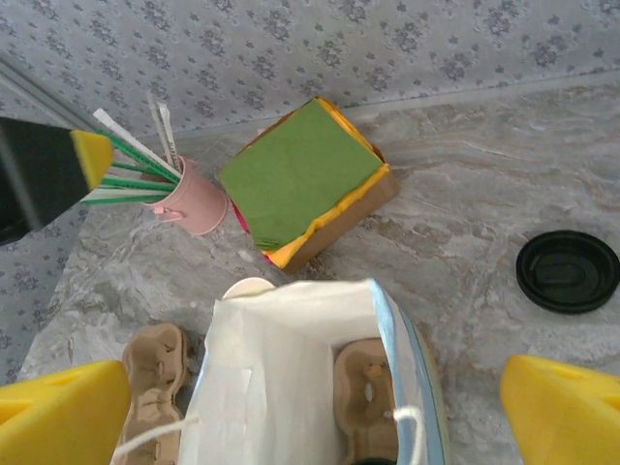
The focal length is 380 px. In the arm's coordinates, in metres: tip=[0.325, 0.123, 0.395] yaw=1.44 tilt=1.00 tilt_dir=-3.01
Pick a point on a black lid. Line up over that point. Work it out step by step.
Black lid: pixel (567, 268)
Going straight down, the gripper lands at: (404, 407)
Gap right in the picture: about 0.147 m
Gap up in the picture: about 0.143 m
Picture right, in the arm's axes = (cos(yaw), sin(yaw)) = (cos(1.44), sin(1.44)) = (0.130, 0.991)
Picture up, in the arm's axes = (-sin(yaw), cos(yaw)) = (-0.991, 0.130)
Move = gap right * picture right + gap up * picture up = 0.147 * (0.130, 0.991) + 0.143 * (-0.991, 0.130) = (-0.123, 0.164) m
Goal = tip + move = (0.325, 0.123) + (-0.123, 0.164) = (0.202, 0.287) m
Length of the move = sqrt((-0.123)^2 + 0.164^2) = 0.205 m
Lined up before moving (within 0.02 m)? 0.205 >= 0.02, so no
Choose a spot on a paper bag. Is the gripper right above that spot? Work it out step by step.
Paper bag: pixel (262, 402)
Going straight down, the gripper lands at: (404, 407)
Gap right in the picture: about -0.122 m
Gap up in the picture: about 0.013 m
Picture right, in the arm's axes = (cos(yaw), sin(yaw)) = (cos(1.44), sin(1.44)) = (0.130, 0.991)
Picture up, in the arm's axes = (-sin(yaw), cos(yaw)) = (-0.991, 0.130)
Move = gap right * picture right + gap up * picture up = -0.122 * (0.130, 0.991) + 0.013 * (-0.991, 0.130) = (-0.029, -0.119) m
Goal = tip + move = (0.325, 0.123) + (-0.029, -0.119) = (0.296, 0.004) m
Length of the move = sqrt((-0.029)^2 + (-0.119)^2) = 0.122 m
Lined up (within 0.02 m)? 0.122 >= 0.02, so no
